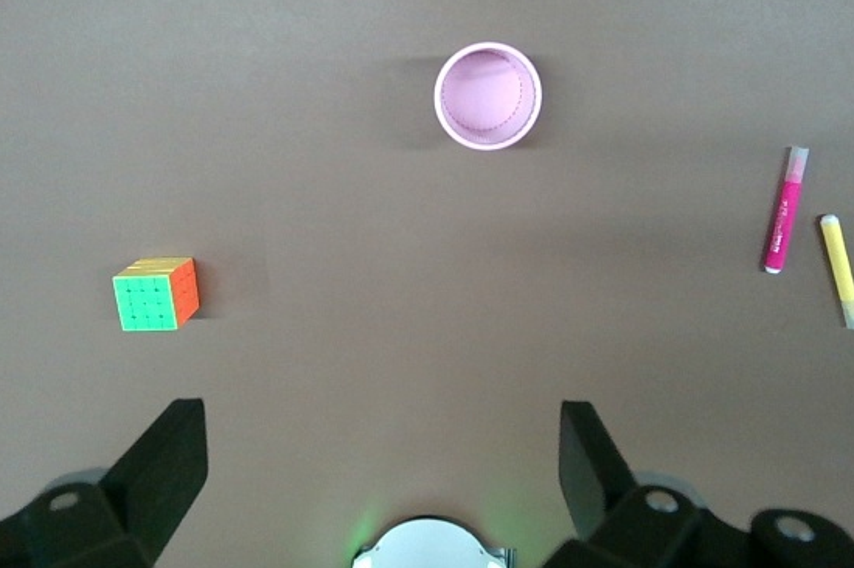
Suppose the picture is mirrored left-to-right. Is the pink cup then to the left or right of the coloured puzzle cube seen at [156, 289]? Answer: Left.
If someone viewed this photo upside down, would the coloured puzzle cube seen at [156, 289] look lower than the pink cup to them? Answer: No.
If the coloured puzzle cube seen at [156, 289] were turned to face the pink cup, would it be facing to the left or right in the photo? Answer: Right.
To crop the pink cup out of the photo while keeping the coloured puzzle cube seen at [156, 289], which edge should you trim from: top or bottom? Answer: Top.
